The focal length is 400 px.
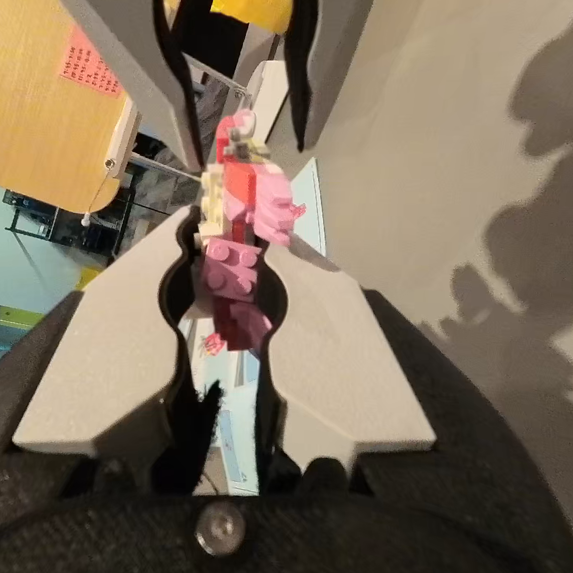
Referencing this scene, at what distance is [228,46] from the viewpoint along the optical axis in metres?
2.581

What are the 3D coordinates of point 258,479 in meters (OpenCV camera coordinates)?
(-0.025, 0.140, 0.307)

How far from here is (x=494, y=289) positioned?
21.2 cm

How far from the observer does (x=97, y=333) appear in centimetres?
7.9

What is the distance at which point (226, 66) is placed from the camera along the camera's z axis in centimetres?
264.9

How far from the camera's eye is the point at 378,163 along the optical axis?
0.995 ft

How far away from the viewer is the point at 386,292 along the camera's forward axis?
10.56 inches

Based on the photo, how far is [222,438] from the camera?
0.347 meters

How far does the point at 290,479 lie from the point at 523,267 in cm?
17.4

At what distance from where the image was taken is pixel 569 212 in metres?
0.193

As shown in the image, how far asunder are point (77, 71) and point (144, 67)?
19.07 inches

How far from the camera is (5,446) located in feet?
0.193

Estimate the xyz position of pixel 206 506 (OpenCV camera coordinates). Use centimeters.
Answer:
(-1.1, 2.8, 5.4)

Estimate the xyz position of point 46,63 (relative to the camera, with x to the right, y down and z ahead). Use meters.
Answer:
(-0.295, -0.274, 0.431)
